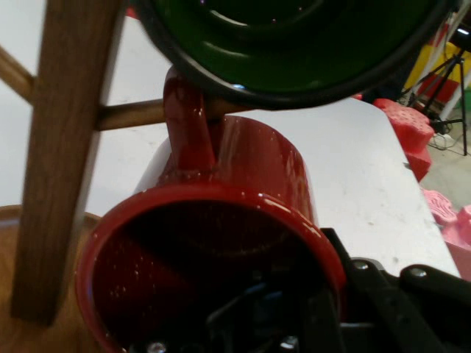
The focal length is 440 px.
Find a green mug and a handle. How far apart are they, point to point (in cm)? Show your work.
Green mug: pixel (270, 54), depth ≈ 15.6 cm
Handle: pixel (184, 103), depth ≈ 13.1 cm
Difference across the image ≈ 3.5 cm
Depth difference = 15.6 - 13.1 = 2.5 cm
Straight-line distance = √(difference across the image² + depth difference²) = √(3.5² + 2.5²) = 4.3 cm
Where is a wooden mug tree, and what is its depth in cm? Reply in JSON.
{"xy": [68, 93], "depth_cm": 16.1}
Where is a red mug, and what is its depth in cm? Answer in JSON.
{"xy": [203, 220], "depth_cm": 20.2}
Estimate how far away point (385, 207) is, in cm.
49.1
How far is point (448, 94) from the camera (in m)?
2.675
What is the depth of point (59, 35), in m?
0.149
